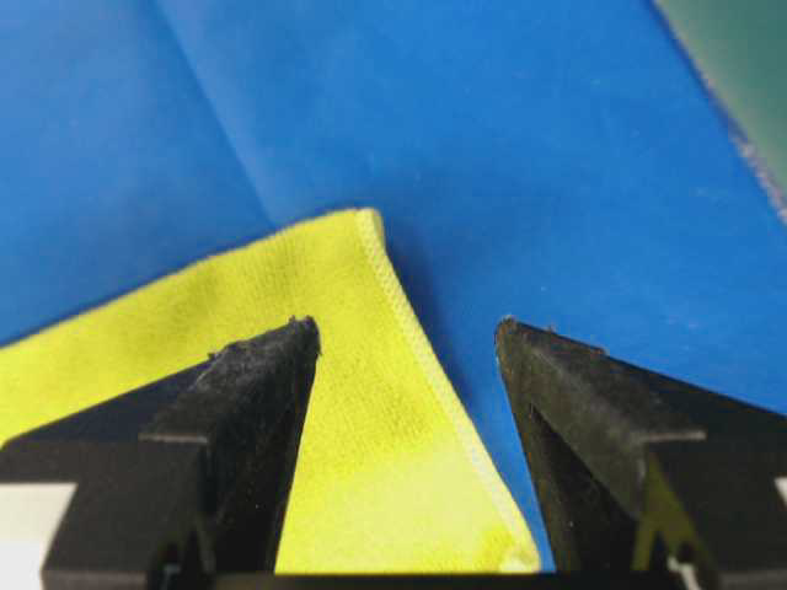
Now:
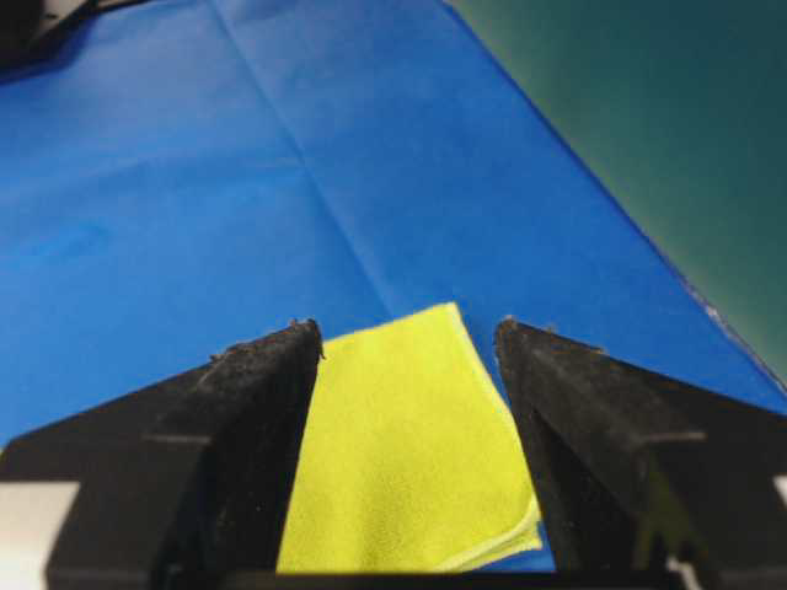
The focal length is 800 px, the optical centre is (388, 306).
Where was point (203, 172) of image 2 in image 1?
out of view
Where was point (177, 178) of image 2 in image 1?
out of view
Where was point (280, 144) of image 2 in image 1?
out of view
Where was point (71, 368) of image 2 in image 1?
out of view
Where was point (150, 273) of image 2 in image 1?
out of view
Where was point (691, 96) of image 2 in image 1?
out of view
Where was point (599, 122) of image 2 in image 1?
out of view
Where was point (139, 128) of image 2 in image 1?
out of view
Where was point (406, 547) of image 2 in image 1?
out of view
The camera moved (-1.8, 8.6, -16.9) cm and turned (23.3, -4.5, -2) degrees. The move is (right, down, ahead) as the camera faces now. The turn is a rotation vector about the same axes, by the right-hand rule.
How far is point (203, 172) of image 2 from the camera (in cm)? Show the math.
In image 1: out of view, so can't triangulate
Estimated depth ~ 51.1 cm
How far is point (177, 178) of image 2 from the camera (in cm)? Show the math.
In image 1: out of view, so can't triangulate
Estimated depth ~ 50.9 cm
